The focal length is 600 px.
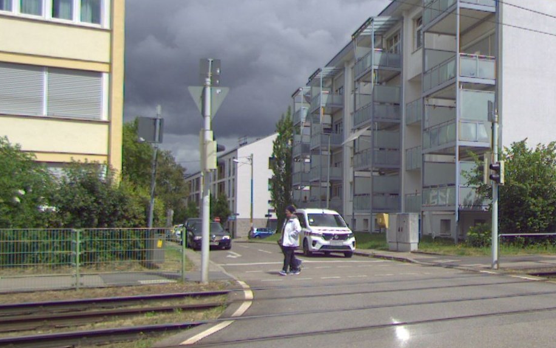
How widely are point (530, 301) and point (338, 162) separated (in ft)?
131

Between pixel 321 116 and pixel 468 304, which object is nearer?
pixel 468 304

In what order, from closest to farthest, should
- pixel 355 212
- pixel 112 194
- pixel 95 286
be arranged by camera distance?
pixel 95 286 < pixel 112 194 < pixel 355 212

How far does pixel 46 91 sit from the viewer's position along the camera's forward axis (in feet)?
61.1

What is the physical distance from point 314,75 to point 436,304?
4879 cm

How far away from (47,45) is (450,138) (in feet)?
49.8

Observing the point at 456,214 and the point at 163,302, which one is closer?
the point at 163,302

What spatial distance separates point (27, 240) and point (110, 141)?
4.95 metres

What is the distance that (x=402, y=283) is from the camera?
36.6 ft

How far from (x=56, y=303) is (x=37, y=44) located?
1047 centimetres

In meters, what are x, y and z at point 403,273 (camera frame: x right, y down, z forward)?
(2.78, 2.11, 12.95)

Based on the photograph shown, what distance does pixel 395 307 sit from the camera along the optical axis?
823cm

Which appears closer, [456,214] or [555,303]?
[555,303]

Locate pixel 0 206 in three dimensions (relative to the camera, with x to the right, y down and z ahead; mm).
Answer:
(-5868, 698, 14114)

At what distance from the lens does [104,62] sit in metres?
19.0

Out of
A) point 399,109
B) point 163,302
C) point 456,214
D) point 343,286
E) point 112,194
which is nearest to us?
point 163,302

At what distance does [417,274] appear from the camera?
1285 cm

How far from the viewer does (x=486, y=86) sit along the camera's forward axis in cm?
2496

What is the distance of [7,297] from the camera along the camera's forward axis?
1080 centimetres

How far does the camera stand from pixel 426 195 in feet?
88.8

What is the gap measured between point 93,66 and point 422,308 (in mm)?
13990

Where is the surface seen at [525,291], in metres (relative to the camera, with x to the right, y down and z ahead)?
(4.31, 1.95, 9.83)

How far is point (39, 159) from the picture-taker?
49.6ft
